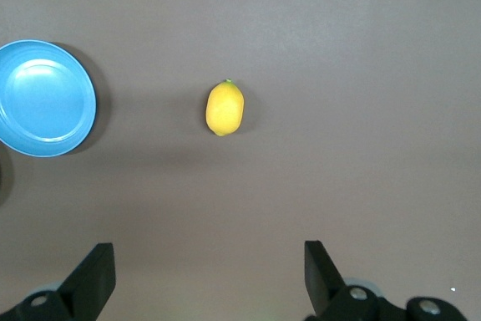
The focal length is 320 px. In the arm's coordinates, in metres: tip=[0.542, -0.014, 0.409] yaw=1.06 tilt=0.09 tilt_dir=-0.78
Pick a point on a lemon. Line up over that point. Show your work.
Lemon: pixel (225, 108)
Going straight down, the gripper lands at: (227, 121)
Error right in the image ≈ -0.004 m
Error up in the image ≈ 0.022 m
Image right, in the arm's axes = (cos(yaw), sin(yaw)) = (cos(1.06), sin(1.06)) = (0.489, 0.872)
Image up, in the arm's axes = (-sin(yaw), cos(yaw)) = (-0.872, 0.489)
Move = error right × image right + error up × image up = -0.004 × (0.489, 0.872) + 0.022 × (-0.872, 0.489) = (-0.021, 0.007) m
New position = tip + move = (0.542, -0.014) + (-0.021, 0.007) = (0.521, -0.007) m
Length of the move = √((-0.021)² + 0.007²) = 0.022 m
Lined up already (within 0.02 m)? 0.022 ≥ 0.02, so no
